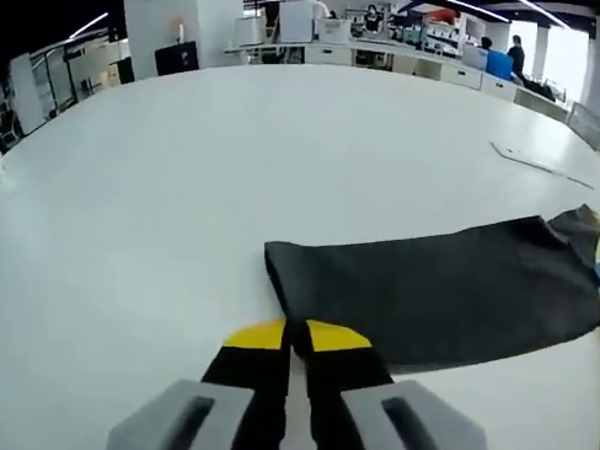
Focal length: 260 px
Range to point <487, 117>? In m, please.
0.474 m

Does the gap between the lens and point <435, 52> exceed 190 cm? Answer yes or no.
yes

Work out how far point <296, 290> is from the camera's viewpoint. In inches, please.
6.1 in

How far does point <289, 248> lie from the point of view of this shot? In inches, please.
7.2 in

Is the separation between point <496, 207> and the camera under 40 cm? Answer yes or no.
yes

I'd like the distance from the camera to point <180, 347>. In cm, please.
13.5 cm

